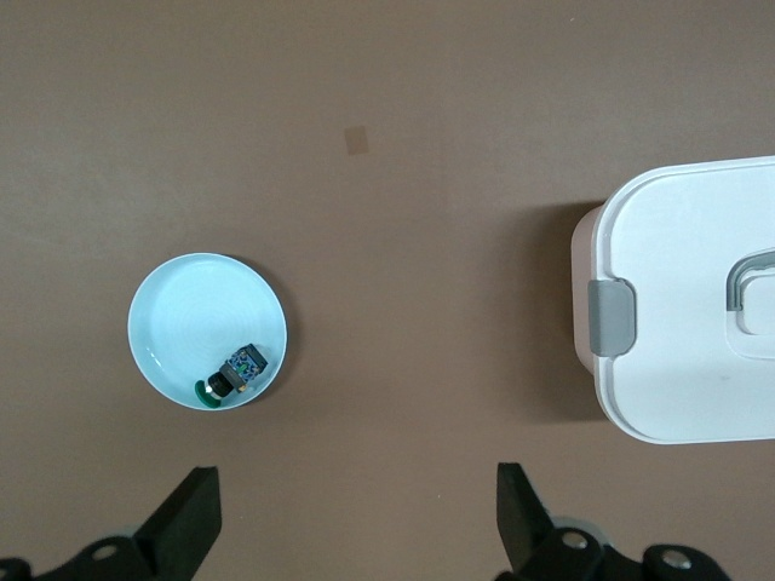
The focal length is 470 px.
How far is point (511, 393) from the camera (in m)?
0.557
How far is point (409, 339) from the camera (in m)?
0.552
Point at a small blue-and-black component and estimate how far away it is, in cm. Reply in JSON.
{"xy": [236, 373], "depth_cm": 53.0}
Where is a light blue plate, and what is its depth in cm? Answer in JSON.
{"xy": [182, 317], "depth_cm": 55.5}
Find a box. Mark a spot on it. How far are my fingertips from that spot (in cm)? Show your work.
Where the fingertips would meet: pixel (361, 473), depth ≈ 16.4 cm
Box: pixel (690, 315), depth ≈ 38.5 cm
Ahead = object depth − fingertip depth = 38.5 − 16.4 = 22.1 cm
Right of the fingertips ≈ 25.8 cm
Down from the fingertips ≈ -4.6 cm
Distance = √(ahead² + right² + down²) = √(22.1² + 25.8² + (-4.6)²) = 34.3 cm
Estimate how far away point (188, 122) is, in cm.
52.7
